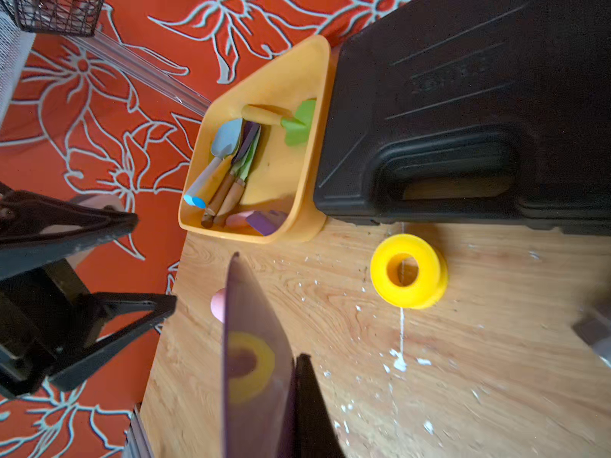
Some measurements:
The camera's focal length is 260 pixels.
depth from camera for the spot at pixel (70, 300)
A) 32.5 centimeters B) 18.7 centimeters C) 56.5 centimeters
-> B
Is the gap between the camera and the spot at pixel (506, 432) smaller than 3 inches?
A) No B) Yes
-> A
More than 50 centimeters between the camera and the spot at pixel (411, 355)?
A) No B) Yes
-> A
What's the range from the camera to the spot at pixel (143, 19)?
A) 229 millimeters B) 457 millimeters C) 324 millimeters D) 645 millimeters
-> B
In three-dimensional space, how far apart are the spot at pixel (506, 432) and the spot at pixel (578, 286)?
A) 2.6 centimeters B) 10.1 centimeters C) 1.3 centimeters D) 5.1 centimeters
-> B
